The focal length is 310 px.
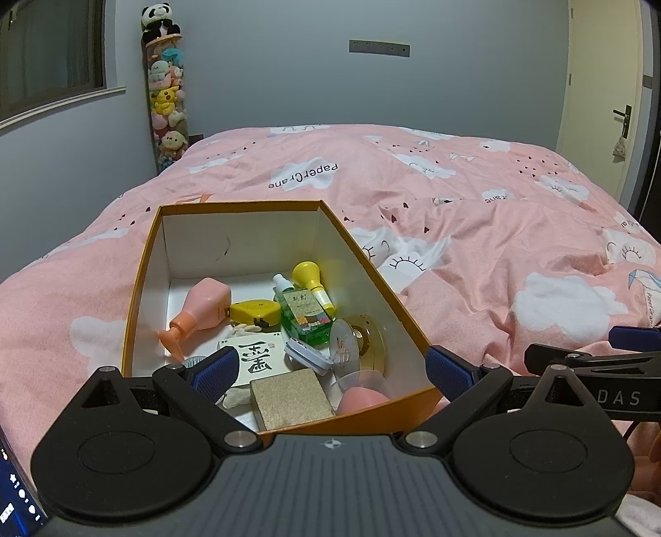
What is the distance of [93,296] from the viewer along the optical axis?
0.248 meters

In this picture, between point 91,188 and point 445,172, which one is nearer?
point 445,172

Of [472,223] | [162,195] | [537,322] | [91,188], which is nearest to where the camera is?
[537,322]

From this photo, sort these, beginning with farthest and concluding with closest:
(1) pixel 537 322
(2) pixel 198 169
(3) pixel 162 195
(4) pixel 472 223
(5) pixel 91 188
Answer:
(5) pixel 91 188 → (2) pixel 198 169 → (3) pixel 162 195 → (4) pixel 472 223 → (1) pixel 537 322

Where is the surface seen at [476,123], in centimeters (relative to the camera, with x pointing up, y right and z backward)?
(114.1, 108.4, -191.5)

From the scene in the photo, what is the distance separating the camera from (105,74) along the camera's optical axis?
1167 millimetres

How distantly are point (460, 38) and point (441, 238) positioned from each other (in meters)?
2.066

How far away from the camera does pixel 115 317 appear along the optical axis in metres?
0.245

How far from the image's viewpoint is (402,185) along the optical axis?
0.660 metres

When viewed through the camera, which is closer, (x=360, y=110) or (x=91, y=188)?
(x=91, y=188)

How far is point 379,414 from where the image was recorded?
16.9 cm

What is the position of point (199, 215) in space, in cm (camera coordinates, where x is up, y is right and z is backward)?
(7.3, -15.7, -34.4)

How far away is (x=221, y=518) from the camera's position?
3.7 cm

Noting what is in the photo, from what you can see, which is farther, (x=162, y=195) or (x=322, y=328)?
(x=162, y=195)

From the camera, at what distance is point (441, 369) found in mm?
123

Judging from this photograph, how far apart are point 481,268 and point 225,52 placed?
6.904 feet

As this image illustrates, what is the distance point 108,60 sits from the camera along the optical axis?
1.120 metres

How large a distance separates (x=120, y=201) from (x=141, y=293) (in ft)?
1.926

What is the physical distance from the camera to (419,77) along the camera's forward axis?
68.53 inches

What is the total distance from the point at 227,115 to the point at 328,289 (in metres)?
1.981

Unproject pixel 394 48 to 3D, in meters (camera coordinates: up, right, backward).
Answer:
(1.527, 0.428, -1.627)

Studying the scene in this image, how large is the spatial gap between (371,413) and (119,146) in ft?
6.488

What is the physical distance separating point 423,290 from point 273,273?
20.6cm
